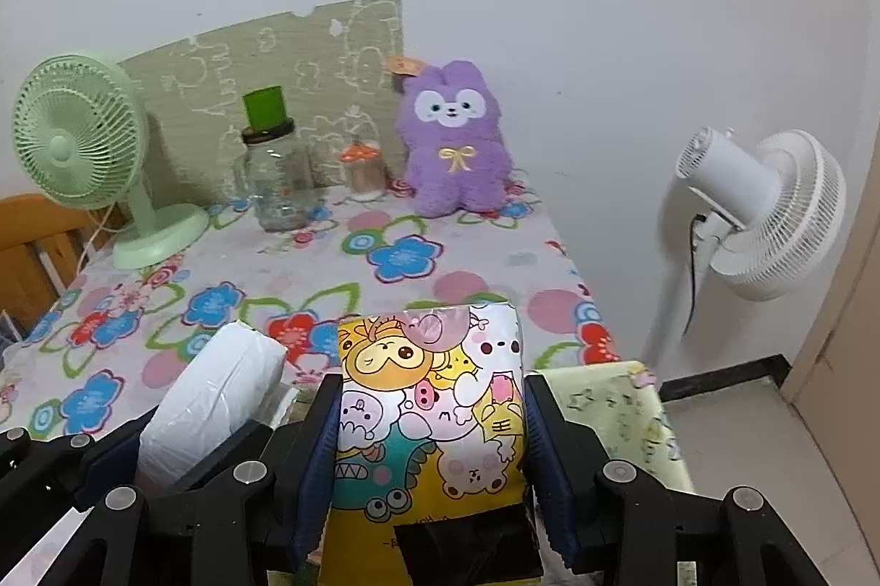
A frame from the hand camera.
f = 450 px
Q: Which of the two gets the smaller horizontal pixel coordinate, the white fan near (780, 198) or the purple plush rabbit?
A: The purple plush rabbit.
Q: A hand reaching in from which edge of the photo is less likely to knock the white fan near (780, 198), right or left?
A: Left.
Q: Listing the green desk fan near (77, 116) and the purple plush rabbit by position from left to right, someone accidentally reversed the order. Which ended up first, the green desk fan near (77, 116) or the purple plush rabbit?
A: The purple plush rabbit.
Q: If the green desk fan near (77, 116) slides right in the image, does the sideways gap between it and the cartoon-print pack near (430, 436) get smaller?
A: Yes.
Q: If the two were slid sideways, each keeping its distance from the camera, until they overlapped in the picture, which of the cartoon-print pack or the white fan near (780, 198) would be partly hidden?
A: The white fan.
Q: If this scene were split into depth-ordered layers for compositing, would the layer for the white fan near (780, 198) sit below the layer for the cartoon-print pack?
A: Yes.
